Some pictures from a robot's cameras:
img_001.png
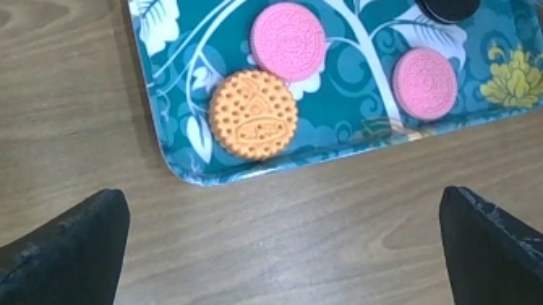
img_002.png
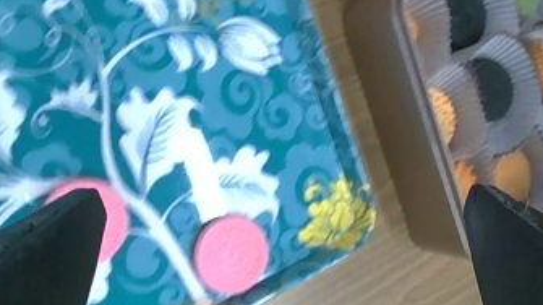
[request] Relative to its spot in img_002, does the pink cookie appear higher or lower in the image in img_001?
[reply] Higher.
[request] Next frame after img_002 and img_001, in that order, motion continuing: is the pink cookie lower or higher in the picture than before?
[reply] Higher.
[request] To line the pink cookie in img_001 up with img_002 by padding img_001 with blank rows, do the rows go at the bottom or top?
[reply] Top.
